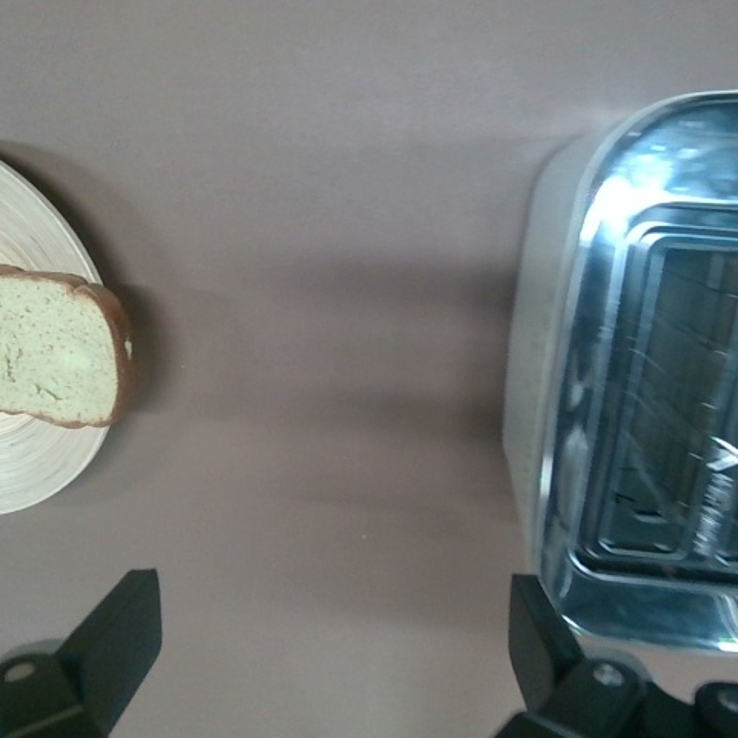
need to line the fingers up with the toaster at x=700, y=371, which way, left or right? Right
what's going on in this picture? a robot gripper is over a plain grayish-brown surface with a slice of bread on a round plate to the left and a shiny-topped toaster to the right.
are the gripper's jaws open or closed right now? they're open, with a wide gap between them.
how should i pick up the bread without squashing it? grip it lightly by the crust edges and lift it slowly.
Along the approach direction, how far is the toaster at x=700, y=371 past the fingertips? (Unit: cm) 10.5 cm
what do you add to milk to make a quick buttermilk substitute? lemon juice or vinegar
